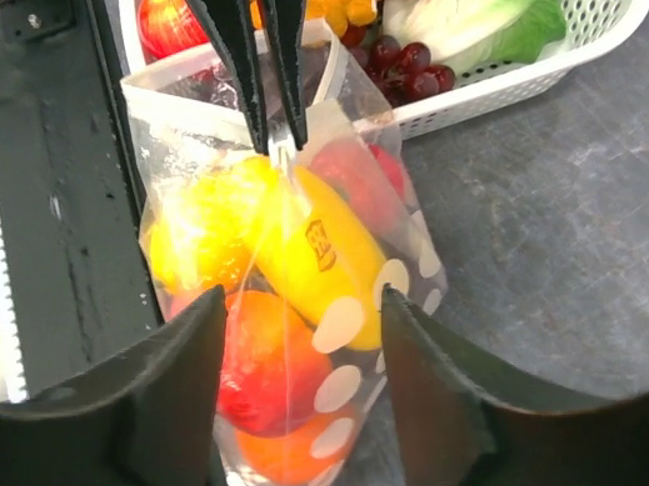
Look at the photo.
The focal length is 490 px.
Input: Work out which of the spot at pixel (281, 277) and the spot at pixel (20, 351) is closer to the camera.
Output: The spot at pixel (281, 277).
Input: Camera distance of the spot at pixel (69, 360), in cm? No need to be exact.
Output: 37 centimetres.
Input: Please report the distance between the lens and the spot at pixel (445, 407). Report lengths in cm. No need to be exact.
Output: 8 centimetres.
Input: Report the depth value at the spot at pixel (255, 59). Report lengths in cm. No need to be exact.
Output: 15 centimetres.
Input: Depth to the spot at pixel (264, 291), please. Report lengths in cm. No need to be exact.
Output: 21 centimetres.
